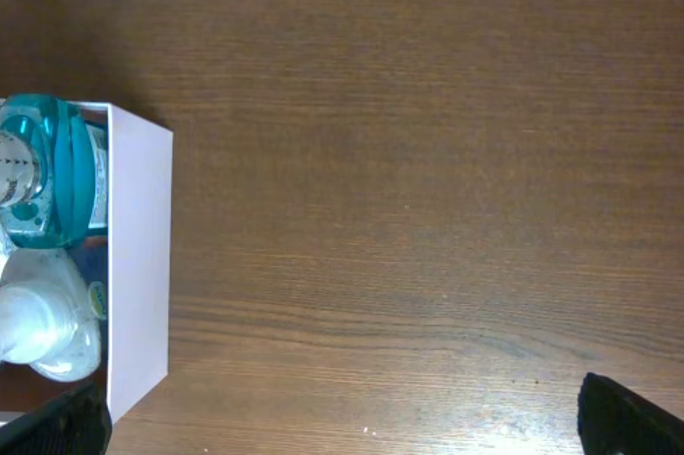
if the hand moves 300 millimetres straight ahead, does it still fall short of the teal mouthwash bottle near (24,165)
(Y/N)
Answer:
N
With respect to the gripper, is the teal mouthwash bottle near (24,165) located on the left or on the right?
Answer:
left
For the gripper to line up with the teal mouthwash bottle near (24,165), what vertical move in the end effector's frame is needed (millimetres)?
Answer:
18 millimetres up
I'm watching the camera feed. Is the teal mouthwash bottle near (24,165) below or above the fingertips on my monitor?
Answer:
above
